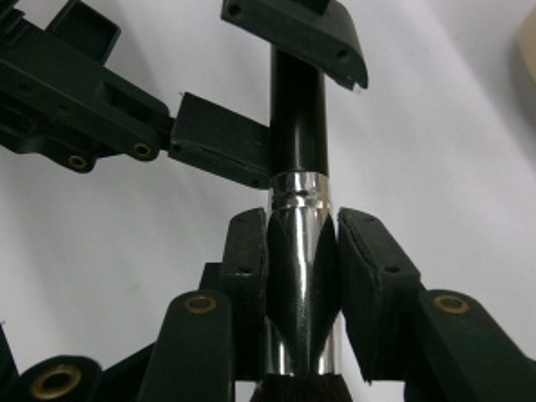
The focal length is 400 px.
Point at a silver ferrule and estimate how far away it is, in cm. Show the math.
Position in the image: (303, 294)
Opposite edges: (302, 172), (302, 373)
Size in pixels = 373 - 172 = 201 px
True size ~ 4.2 cm
Distance from the camera = focal length * true size / size in pixels = 400 * 4.2 / 201 = 8.4 cm
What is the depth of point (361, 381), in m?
0.188
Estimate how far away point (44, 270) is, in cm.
20.6
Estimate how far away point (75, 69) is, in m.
0.113
